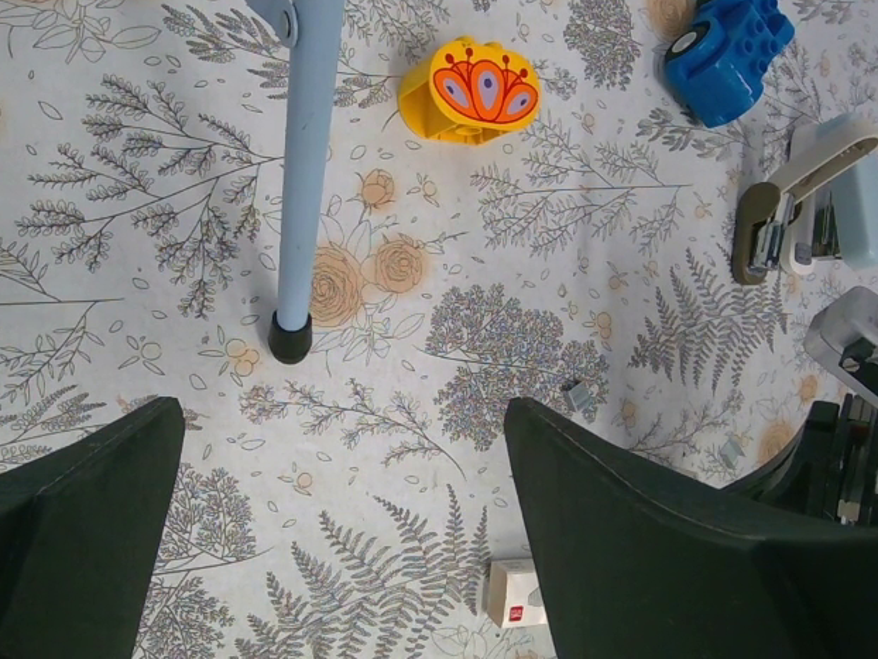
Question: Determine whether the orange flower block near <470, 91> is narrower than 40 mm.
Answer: No

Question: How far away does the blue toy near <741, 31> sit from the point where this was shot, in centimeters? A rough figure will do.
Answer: ~35 cm

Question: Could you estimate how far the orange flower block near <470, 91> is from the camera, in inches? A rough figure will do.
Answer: ~11 in

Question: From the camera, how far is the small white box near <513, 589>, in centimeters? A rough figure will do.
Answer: ~32 cm

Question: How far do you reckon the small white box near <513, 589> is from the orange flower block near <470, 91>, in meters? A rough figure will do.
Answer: ~0.26 m

